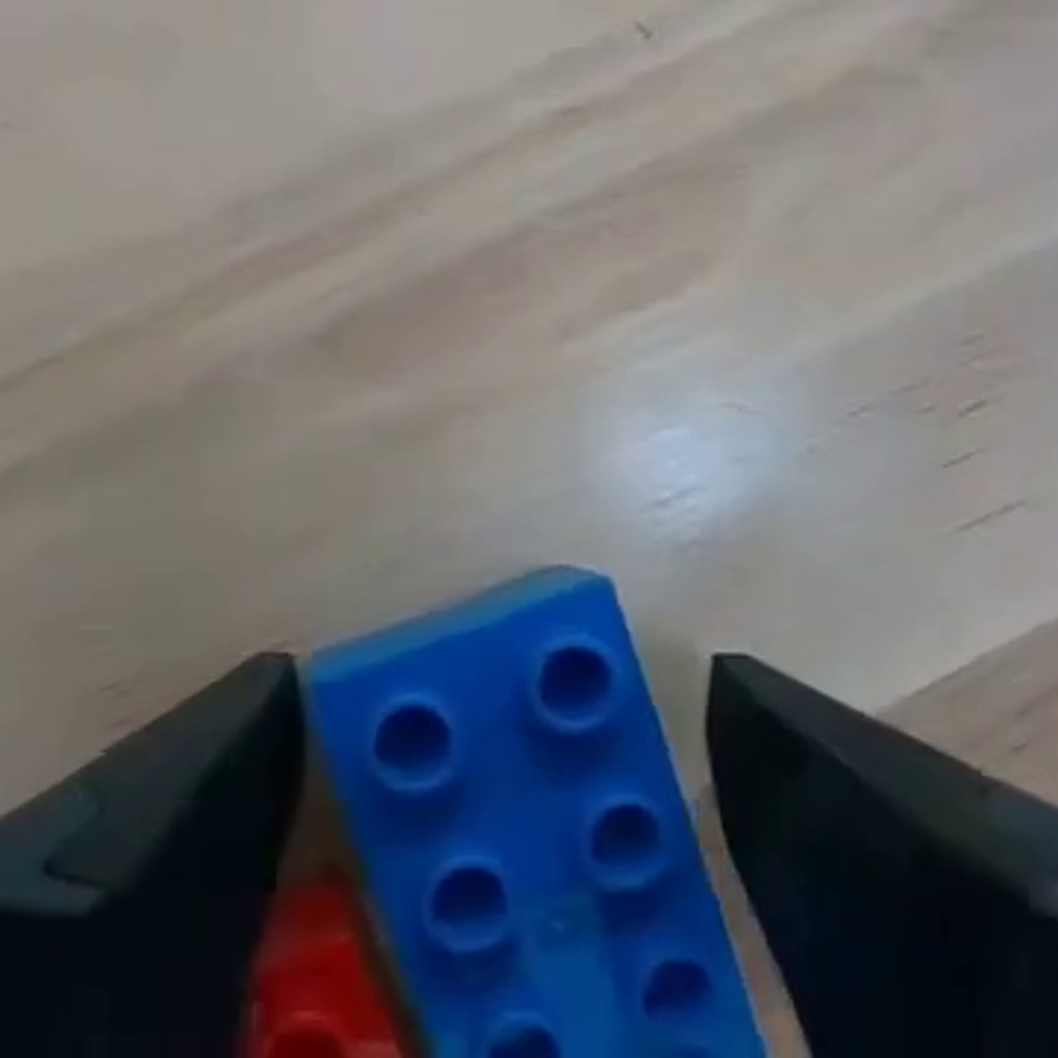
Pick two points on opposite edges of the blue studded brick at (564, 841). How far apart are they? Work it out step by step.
Real span ≈ 3.0 cm
Endpoints: (372, 905), (682, 803)
Apparent span = √((682 - 372)² + (905 - 803)²) = 326 px
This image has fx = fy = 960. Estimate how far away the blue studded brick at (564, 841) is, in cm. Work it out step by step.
Depth = focal length × real span / apparent span = 960 × 3.0 / 326 = 8.8 cm
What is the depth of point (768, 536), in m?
0.109
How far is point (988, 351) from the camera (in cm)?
11.1
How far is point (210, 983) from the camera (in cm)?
7.6
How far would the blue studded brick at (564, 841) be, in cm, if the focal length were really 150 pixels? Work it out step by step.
Depth = focal length × real span / apparent span = 150 × 3.0 / 326 = 1.4 cm
